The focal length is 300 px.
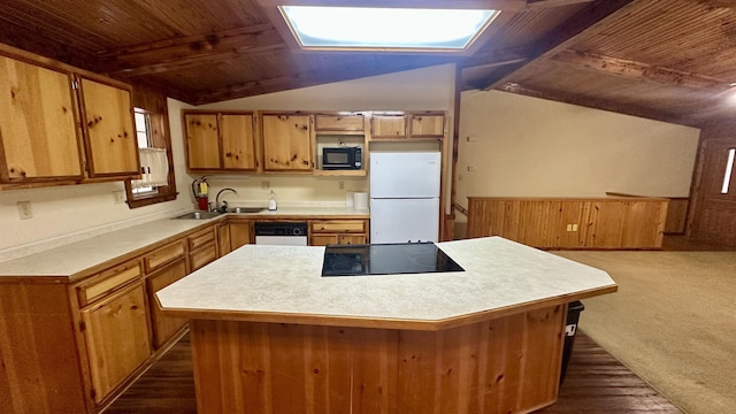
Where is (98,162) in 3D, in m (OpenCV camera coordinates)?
(-1.83, -0.30, 2.03)

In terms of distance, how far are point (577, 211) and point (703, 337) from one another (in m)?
2.77

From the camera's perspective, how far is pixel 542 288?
1414 millimetres

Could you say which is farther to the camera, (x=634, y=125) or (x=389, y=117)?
(x=634, y=125)

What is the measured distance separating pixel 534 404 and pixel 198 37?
3.59 metres

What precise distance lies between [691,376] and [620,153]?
18.8ft

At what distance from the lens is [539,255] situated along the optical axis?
1896mm

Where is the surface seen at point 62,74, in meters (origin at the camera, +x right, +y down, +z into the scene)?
(-1.82, -0.79, 1.78)

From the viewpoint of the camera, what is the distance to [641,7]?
268 centimetres

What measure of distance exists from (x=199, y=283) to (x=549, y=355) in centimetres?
189

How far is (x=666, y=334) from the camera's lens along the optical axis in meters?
2.65

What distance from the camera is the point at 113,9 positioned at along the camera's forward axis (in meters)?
1.90

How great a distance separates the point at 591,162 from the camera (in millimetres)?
6367

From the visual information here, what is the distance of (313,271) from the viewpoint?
5.26 ft

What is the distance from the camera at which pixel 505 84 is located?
6.01 m

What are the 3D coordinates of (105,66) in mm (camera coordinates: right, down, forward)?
(-2221, -1191, 2523)

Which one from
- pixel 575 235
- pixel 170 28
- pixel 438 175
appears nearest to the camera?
pixel 170 28

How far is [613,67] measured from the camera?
3.98m

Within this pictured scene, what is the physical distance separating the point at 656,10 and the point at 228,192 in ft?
16.6

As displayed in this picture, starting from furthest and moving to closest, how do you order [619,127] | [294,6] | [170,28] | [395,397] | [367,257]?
[619,127], [170,28], [367,257], [395,397], [294,6]

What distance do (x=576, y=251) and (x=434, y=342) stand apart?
5.05 meters

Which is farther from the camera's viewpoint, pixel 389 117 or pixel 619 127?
pixel 619 127

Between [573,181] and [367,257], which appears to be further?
[573,181]
